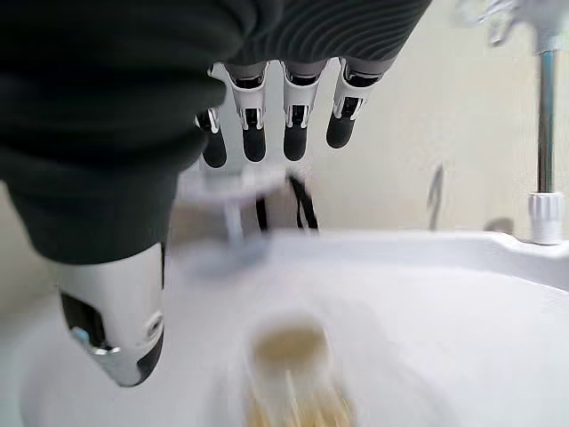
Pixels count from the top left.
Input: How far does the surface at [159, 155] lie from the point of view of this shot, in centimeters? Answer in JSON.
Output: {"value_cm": 5.0}
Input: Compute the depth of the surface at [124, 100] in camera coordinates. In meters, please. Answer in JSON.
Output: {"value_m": 0.042}
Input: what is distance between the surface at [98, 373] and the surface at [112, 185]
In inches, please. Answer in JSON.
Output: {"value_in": 11.5}
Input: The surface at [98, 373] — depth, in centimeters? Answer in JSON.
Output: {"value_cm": 25.5}
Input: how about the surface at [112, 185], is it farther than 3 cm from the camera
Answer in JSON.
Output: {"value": true}
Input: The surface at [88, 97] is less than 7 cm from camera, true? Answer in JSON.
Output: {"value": true}
